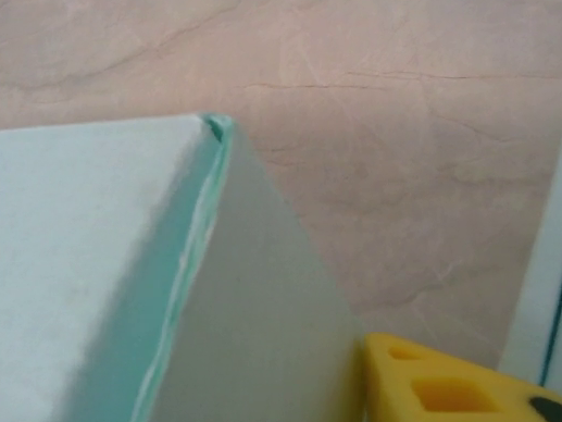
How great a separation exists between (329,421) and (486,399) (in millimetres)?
27

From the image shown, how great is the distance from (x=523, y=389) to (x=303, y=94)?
0.138 m

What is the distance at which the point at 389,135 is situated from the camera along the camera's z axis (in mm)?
152

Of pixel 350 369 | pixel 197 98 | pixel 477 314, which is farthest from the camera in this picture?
pixel 197 98

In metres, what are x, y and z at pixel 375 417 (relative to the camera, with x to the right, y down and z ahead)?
(0.017, 0.037, 0.077)

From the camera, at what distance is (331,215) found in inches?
5.88

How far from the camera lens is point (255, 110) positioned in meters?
0.184

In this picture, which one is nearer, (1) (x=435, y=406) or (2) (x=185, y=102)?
(1) (x=435, y=406)

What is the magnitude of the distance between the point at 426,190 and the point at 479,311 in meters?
0.041

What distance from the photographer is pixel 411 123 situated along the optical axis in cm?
14.9

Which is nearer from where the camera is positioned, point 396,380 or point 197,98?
point 396,380

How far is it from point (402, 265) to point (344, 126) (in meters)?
0.059

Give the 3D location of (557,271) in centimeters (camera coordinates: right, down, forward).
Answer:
(5.1, 1.1, 7.8)

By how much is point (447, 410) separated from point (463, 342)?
0.051 meters

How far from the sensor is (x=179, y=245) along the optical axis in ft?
0.167

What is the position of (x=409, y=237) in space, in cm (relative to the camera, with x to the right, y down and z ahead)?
(4.1, 0.8, 13.5)

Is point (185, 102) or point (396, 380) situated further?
point (185, 102)

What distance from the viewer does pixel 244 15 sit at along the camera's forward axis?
0.699 ft

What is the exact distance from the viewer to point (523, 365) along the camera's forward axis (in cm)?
7.5

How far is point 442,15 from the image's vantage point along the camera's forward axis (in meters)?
0.161

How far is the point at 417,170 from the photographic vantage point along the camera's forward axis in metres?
0.142

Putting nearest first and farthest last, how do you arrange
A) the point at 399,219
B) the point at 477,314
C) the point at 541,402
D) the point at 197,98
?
the point at 541,402 < the point at 477,314 < the point at 399,219 < the point at 197,98

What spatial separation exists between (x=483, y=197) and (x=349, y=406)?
3.11 inches
